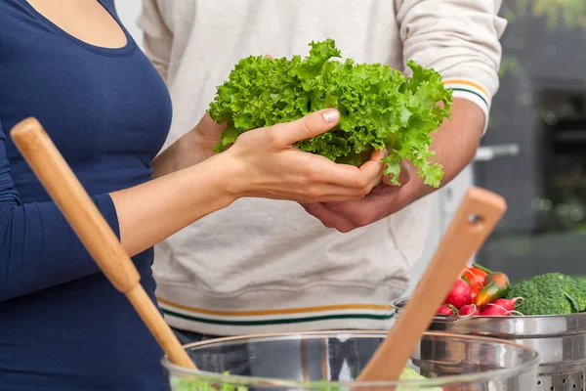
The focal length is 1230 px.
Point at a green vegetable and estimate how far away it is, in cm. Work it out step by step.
Location: (347, 92)
Opposite edges: (218, 88), (440, 123)
Apparent span = √((440 - 218)² + (123 - 88)²) = 225 px
Physical span ≈ 22.0 cm
Distance from the camera = focal length × physical span / apparent span = 1230 × 22.0 / 225 = 120.3 cm
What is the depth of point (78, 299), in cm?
120.0
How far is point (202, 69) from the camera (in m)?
1.486
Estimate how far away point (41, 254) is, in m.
1.074
